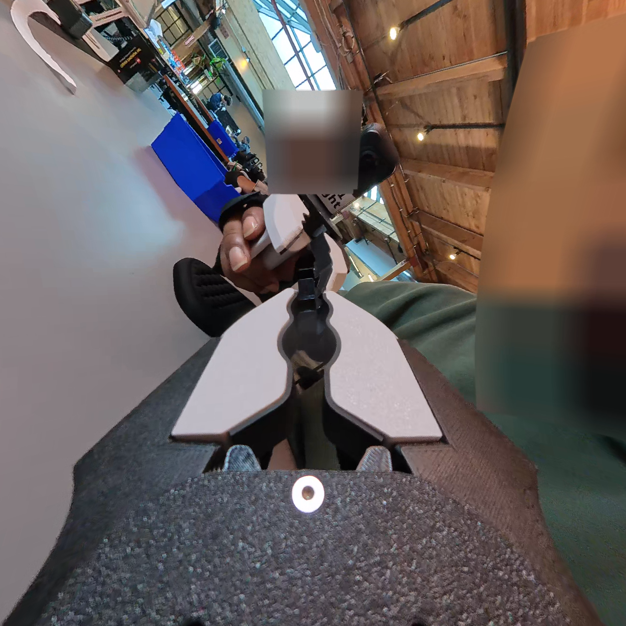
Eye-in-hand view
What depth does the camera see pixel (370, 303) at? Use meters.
That's 0.439 meters.
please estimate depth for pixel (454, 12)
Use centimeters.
Pixel (454, 12) sits about 263.0 centimeters away.
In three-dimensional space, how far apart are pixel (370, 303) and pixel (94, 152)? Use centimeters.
Roughly 42.7 centimeters in a straight line.
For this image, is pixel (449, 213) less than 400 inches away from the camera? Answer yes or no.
yes
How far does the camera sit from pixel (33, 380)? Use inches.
Close to 5.0 inches.
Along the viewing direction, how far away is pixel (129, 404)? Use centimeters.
Close to 16.2 centimeters.
